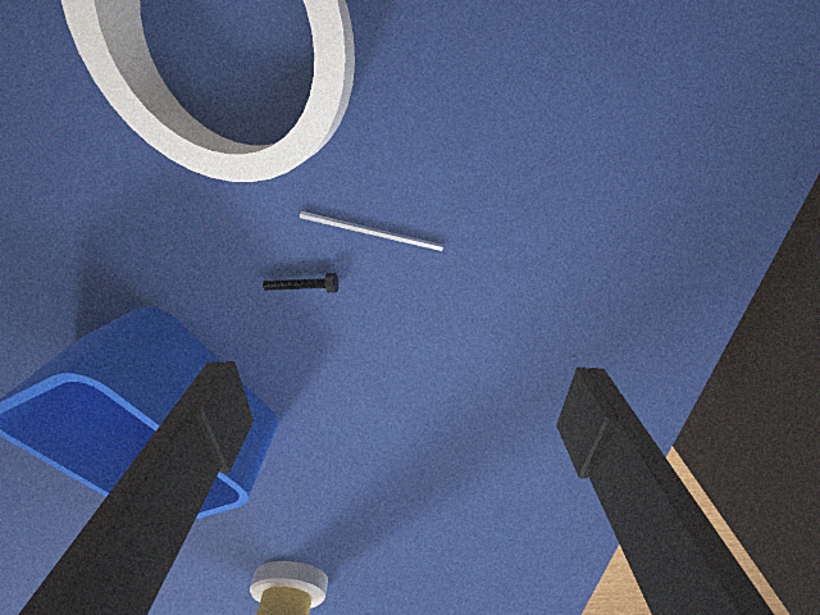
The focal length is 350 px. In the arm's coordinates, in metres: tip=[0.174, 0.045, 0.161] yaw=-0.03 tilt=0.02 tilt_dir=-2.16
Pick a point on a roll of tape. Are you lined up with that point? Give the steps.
Roll of tape: pixel (181, 133)
Where the gripper would land: (411, 227)
Error right in the picture: about -0.096 m
Error up in the picture: about 0.046 m
Picture right, in the arm's axes = (cos(yaw), sin(yaw)) = (cos(-0.03), sin(-0.03)) = (1.000, -0.030)
Picture up, in the arm's axes = (-sin(yaw), cos(yaw)) = (0.030, 1.000)
Move = error right * picture right + error up * picture up = -0.096 * (1.000, -0.030) + 0.046 * (0.030, 1.000) = (-0.095, 0.049) m
Target = tip + move = (0.174, 0.045) + (-0.095, 0.049) = (0.079, 0.094) m
Distance to move = sqrt((-0.095)^2 + 0.049^2) = 0.107 m
Lined up (within 0.02 m)? 0.107 >= 0.02, so no
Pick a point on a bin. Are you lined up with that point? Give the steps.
Bin: pixel (142, 383)
Where the gripper would land: (411, 227)
Error right in the picture: about -0.144 m
Error up in the picture: about -0.073 m
Picture right, in the arm's axes = (cos(yaw), sin(yaw)) = (cos(-0.03), sin(-0.03)) = (1.000, -0.030)
Picture up, in the arm's axes = (-sin(yaw), cos(yaw)) = (0.030, 1.000)
Move = error right * picture right + error up * picture up = -0.144 * (1.000, -0.030) + (-0.073) * (0.030, 1.000) = (-0.146, -0.069) m
Target = tip + move = (0.174, 0.045) + (-0.146, -0.069) = (0.028, -0.024) m
Distance to move = sqrt((-0.146)^2 + (-0.069)^2) = 0.161 m
Lined up (within 0.02 m)? 0.161 >= 0.02, so no
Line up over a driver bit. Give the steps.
Driver bit: pixel (370, 231)
Where the gripper would land: (411, 227)
Error right in the picture: about -0.021 m
Error up in the picture: about -0.001 m
Picture right, in the arm's axes = (cos(yaw), sin(yaw)) = (cos(-0.03), sin(-0.03)) = (1.000, -0.030)
Picture up, in the arm's axes = (-sin(yaw), cos(yaw)) = (0.030, 1.000)
Move = error right * picture right + error up * picture up = -0.021 * (1.000, -0.030) + (-0.001) * (0.030, 1.000) = (-0.021, 0.000) m
Target = tip + move = (0.174, 0.045) + (-0.021, 0.000) = (0.153, 0.045) m
Distance to move = sqrt((-0.021)^2 + 0.000^2) = 0.021 m
Lined up to begin with (within 0.02 m)? 0.021 >= 0.02, so no
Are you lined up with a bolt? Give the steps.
Bolt: pixel (304, 283)
Where the gripper would land: (411, 227)
Error right in the picture: about -0.060 m
Error up in the picture: about -0.032 m
Picture right, in the arm's axes = (cos(yaw), sin(yaw)) = (cos(-0.03), sin(-0.03)) = (1.000, -0.030)
Picture up, in the arm's axes = (-sin(yaw), cos(yaw)) = (0.030, 1.000)
Move = error right * picture right + error up * picture up = -0.060 * (1.000, -0.030) + (-0.032) * (0.030, 1.000) = (-0.061, -0.030) m
Target = tip + move = (0.174, 0.045) + (-0.061, -0.030) = (0.113, 0.015) m
Distance to move = sqrt((-0.061)^2 + (-0.030)^2) = 0.068 m
Lined up (within 0.02 m)? 0.068 >= 0.02, so no
